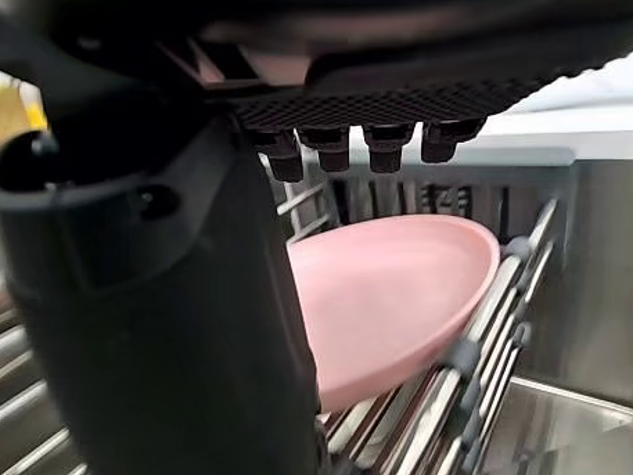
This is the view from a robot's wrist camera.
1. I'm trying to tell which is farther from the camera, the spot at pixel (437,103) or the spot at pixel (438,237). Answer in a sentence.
It would be the spot at pixel (438,237).
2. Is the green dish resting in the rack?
The dish in the rack is pink, not green.
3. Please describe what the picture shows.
The picture shows a black robotic gripper in the foreground, with a pink dish resting in a metal wire rack that appears to be inside a dishwasher.
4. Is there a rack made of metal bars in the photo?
Yes, there is.
